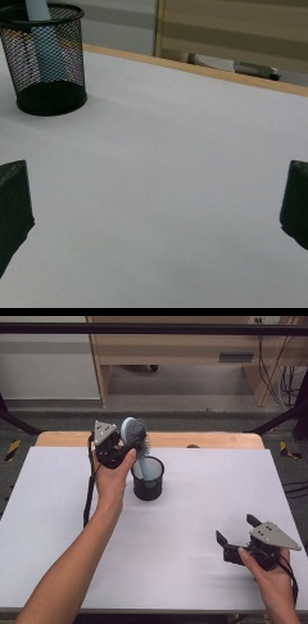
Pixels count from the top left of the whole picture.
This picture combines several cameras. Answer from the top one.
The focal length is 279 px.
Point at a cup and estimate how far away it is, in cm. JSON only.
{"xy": [45, 66], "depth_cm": 27.8}
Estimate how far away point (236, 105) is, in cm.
33.9
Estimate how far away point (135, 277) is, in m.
0.162
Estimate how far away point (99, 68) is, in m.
0.425
